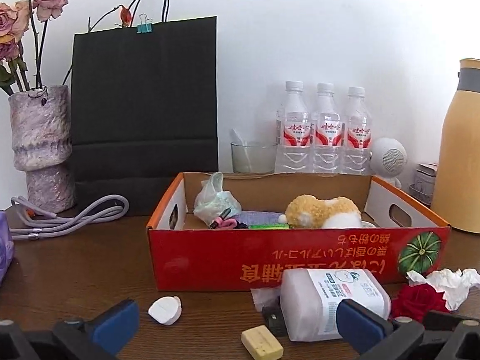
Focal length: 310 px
Point to a plush toy, then give the depth in inches. Return JSON.
=> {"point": [323, 209], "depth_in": 15.5}
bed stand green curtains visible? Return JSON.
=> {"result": false}
At which pixel can you see the red cardboard box, and how far away, in inches? Return JSON.
=> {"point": [281, 255], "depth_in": 11.5}
Locate the yellow eraser and estimate the distance from the camera (inches). Return JSON.
=> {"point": [261, 345], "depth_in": 8.8}
